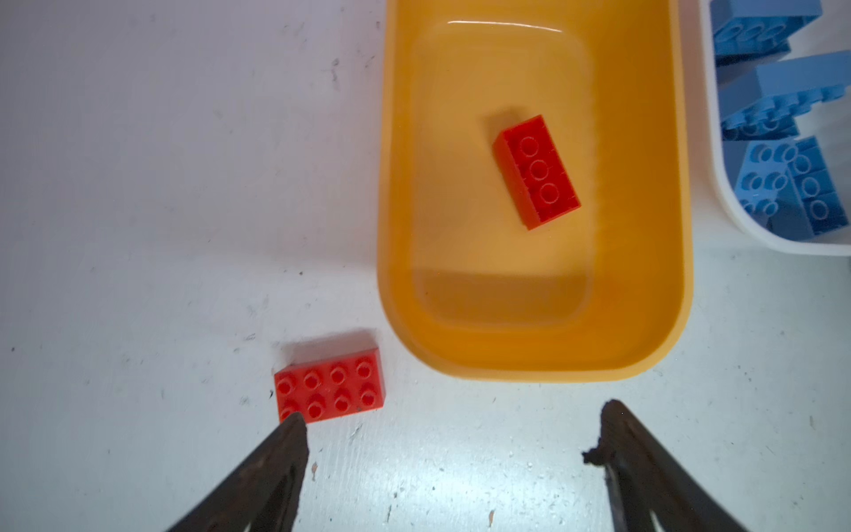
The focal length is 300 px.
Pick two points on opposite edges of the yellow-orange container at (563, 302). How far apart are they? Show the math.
Physical size ≈ 16.2 cm
Edge pixels: (380, 190), (688, 190)
Apparent size = 688 - 380 = 308 px
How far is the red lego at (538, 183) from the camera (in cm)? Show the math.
Physical size ≈ 6.4 cm
Edge pixels: (513, 126), (554, 218)
Apparent size = √((554 - 513)² + (218 - 126)²) = 101 px
Distance = focal length × physical size / apparent size = 300 × 6.4 / 101 = 19.0 cm
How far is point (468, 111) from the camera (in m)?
0.222
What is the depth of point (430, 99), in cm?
22.1
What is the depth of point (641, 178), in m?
0.182
